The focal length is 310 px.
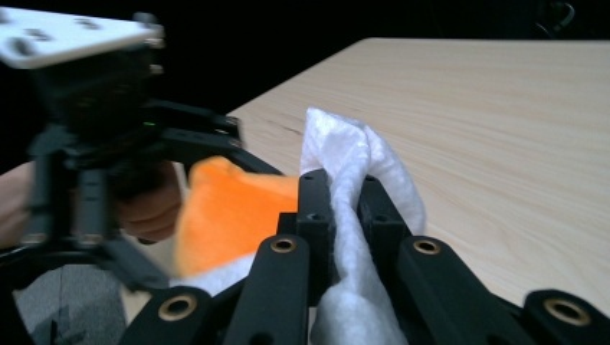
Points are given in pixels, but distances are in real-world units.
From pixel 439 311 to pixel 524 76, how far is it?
0.429 meters

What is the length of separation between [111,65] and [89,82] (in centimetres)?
1.4

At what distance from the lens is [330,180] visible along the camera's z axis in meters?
0.105

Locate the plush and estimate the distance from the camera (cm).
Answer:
(230,212), 12.4 cm

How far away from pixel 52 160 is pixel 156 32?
0.280 feet

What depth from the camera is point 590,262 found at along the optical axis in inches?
7.44

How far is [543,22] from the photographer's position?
1.377m

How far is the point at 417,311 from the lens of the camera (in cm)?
6.1

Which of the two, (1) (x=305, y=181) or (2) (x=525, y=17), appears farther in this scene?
(2) (x=525, y=17)

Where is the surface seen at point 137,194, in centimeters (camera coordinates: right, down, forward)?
(-10.5, 1.4, 19.6)

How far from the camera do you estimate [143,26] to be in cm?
16.4

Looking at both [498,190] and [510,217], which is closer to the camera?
[510,217]

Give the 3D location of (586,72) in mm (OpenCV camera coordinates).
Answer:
(314, -111, 347)

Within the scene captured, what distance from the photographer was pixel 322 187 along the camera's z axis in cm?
9.1

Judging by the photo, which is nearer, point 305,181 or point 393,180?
point 305,181

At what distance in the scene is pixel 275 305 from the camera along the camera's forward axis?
0.052 metres

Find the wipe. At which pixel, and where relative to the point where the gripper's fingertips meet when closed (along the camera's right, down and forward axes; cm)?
[353,214], offset (0.5, 0.5, -2.6)

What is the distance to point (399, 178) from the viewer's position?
121mm

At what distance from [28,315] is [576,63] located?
187.3 centimetres
